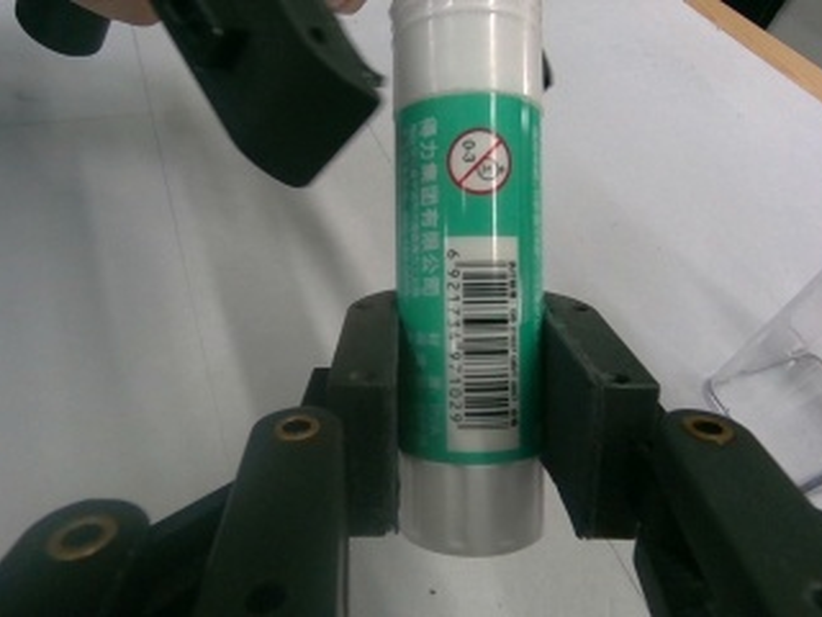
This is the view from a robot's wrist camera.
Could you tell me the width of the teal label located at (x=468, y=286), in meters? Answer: 0.023 m
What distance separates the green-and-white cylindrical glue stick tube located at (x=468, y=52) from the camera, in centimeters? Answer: 8.7 cm
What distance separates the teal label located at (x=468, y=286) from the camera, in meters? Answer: 0.089 m
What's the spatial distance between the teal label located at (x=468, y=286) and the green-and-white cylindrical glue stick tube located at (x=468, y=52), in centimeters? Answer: 3.6 cm
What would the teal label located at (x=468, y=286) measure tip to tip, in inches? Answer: 2.2 in
